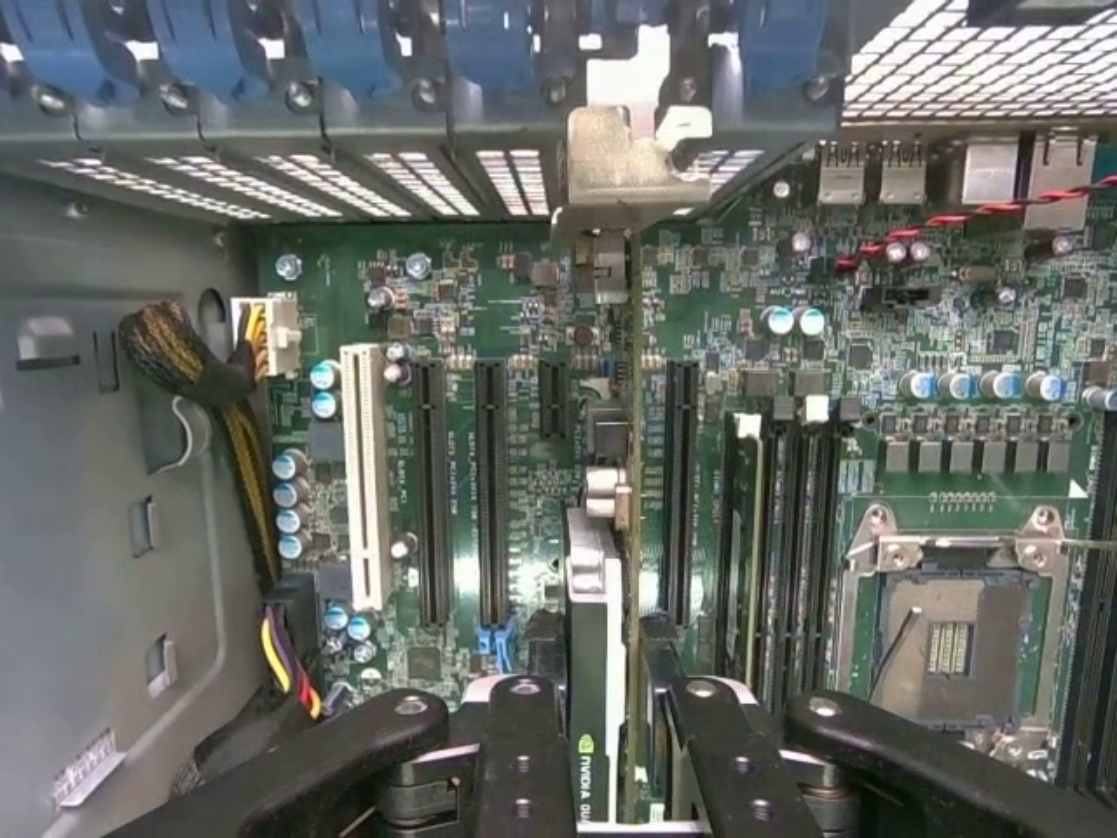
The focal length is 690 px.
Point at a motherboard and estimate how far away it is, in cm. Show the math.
Location: (840, 461)
Endpoints: (269, 410), (1095, 486)
Span in the image = sqrt((1095 - 269)**2 + (486 - 410)**2) = 829 px
True span ~ 27.7 cm
Depth = focal length * true span / span in the image = 690 * 27.7 / 829 = 23.1 cm
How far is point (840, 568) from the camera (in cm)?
23.2
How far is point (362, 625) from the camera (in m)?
0.233
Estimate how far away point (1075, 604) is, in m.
0.234
